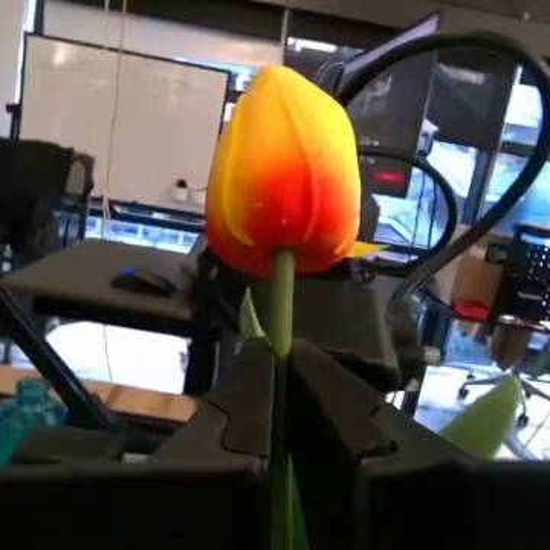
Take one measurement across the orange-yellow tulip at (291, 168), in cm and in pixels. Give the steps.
Real span ≈ 3.2 cm
Opposite edges: (208, 185), (356, 156)
Apparent span = √((356 - 208)² + (185 - 156)²) = 151 px
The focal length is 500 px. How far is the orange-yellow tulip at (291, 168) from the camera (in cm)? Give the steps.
Depth = focal length · real span / apparent span = 500 · 3.2 / 151 = 10.6 cm
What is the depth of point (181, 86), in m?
2.94
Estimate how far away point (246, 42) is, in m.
3.13
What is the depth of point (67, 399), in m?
0.51
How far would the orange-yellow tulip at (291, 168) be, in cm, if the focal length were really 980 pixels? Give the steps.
Depth = focal length · real span / apparent span = 980 · 3.2 / 151 = 20.8 cm
